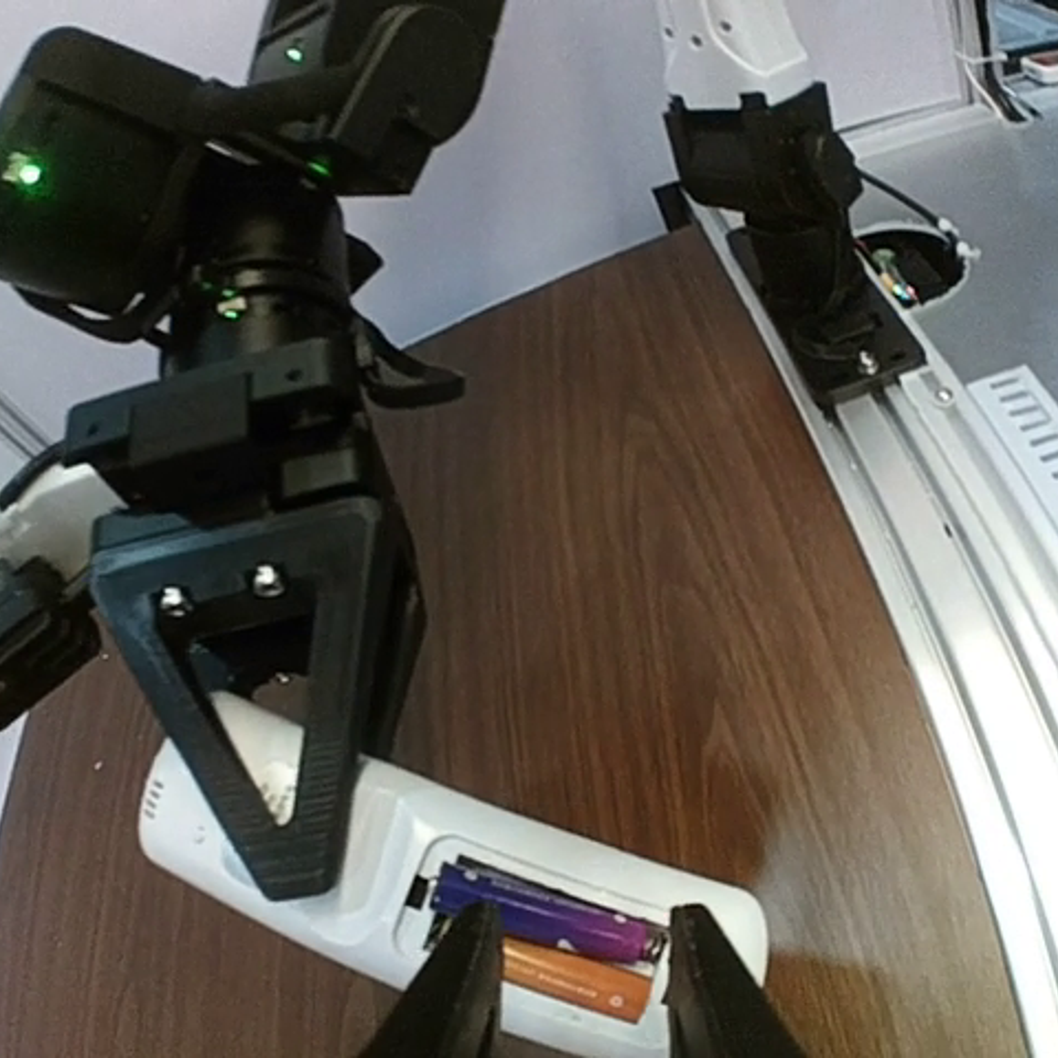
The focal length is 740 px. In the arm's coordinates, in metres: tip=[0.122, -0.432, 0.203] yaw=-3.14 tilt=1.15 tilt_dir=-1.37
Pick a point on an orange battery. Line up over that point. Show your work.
Orange battery: pixel (594, 986)
Going straight down, the gripper lands at: (797, 1000)
Gap right in the picture ≈ -0.018 m
Gap up in the picture ≈ -0.003 m
Picture right, in the arm's axes = (cos(yaw), sin(yaw)) = (cos(-3.14), sin(-3.14)) = (-1.000, -0.002)
Picture up, in the arm's axes = (-sin(yaw), cos(yaw)) = (0.002, -1.000)
Move = gap right · picture right + gap up · picture up = -0.018 · (-1.000, -0.002) + (-0.003) · (0.002, -1.000) = (0.018, 0.003) m
New position = tip + move = (0.122, -0.432) + (0.018, 0.003) = (0.140, -0.429) m
Distance to move = √(0.018² + 0.003²) = 0.018 m
Lined up before moving (within 0.02 m)? 0.018 < 0.02, so yes
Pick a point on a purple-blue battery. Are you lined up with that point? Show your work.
Purple-blue battery: pixel (541, 915)
Going straight down, the gripper lands at: (797, 1000)
Gap right in the picture ≈ -0.025 m
Gap up in the picture ≈ 0.011 m
Picture right, in the arm's axes = (cos(yaw), sin(yaw)) = (cos(-3.14), sin(-3.14)) = (-1.000, -0.002)
Picture up, in the arm's axes = (-sin(yaw), cos(yaw)) = (0.002, -1.000)
Move = gap right · picture right + gap up · picture up = -0.025 · (-1.000, -0.002) + 0.011 · (0.002, -1.000) = (0.025, -0.011) m
New position = tip + move = (0.122, -0.432) + (0.025, -0.011) = (0.147, -0.443) m
Distance to move = √(0.025² + (-0.011)²) = 0.027 m
Lined up (within 0.02 m)? 0.027 ≥ 0.02, so no
